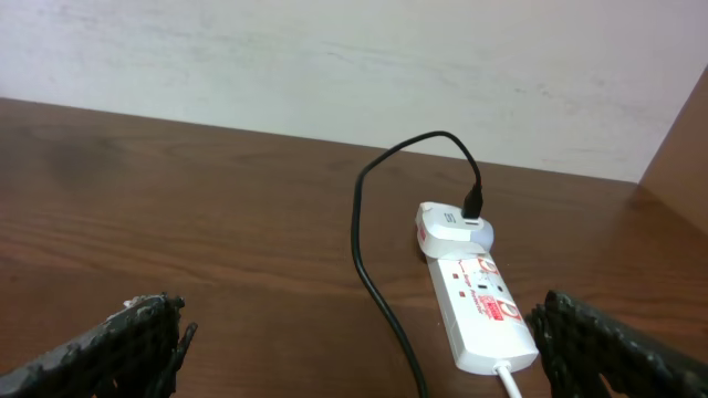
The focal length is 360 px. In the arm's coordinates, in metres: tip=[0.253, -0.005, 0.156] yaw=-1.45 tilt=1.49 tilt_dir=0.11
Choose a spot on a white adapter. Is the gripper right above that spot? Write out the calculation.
White adapter: at (492, 346)
Where the gripper would land: below the image
Offset right in the image ≈ 0.120 m
Offset up in the image ≈ 0.110 m
Image right, in the arm's axes = (cos(yaw), sin(yaw)) = (cos(-1.45), sin(-1.45)) = (0.121, -0.993)
Image up, in the arm's axes = (-sin(yaw), cos(yaw)) = (0.993, 0.121)
Move = offset right · image right + offset up · image up = 0.120 · (0.121, -0.993) + 0.110 · (0.993, 0.121) = (0.124, -0.106) m
Target = tip + move = (0.253, -0.005) + (0.124, -0.106) = (0.377, -0.111) m
Distance to move = √(0.124² + (-0.106)²) = 0.163 m
Lined up (within 0.02 m)? 0.163 ≥ 0.02, so no
